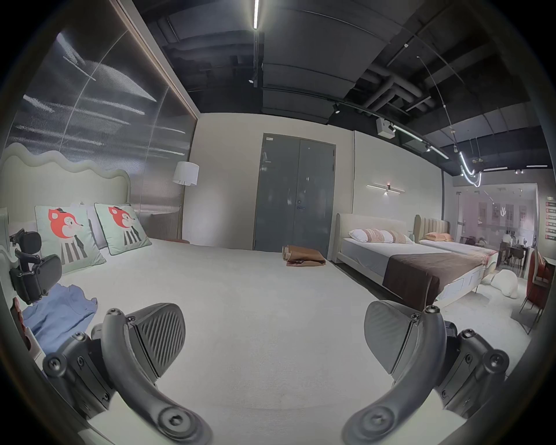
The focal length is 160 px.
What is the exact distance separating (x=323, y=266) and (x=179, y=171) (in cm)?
215.3

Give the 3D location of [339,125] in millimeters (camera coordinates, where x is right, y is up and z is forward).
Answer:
(1324, 2111, 2973)

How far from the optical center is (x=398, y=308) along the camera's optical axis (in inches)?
2.61

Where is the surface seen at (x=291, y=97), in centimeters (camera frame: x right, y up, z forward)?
(22.8, 210.7, 223.3)

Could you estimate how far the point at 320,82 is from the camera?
175.3cm

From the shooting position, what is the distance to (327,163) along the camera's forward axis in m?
2.98

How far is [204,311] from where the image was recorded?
452 millimetres

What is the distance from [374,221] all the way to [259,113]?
123.03 inches

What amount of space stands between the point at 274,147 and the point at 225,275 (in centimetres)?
269.7

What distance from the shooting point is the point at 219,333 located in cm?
36.0

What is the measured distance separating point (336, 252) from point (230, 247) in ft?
6.49

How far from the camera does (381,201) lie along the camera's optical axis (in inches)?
122.89

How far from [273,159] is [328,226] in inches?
64.72

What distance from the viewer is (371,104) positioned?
2679 mm

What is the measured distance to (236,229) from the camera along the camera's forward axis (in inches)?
114.09

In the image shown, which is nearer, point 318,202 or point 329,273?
point 329,273

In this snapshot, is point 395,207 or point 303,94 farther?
point 395,207

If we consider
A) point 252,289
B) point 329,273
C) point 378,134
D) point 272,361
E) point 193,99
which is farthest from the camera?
point 378,134

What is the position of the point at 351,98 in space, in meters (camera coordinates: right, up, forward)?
(1.635, 2.789, 2.764)

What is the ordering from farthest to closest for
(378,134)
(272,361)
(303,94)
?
(378,134), (303,94), (272,361)

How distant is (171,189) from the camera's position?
2275 mm

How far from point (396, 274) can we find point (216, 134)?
11.678ft

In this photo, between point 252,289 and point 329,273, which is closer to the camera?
point 252,289
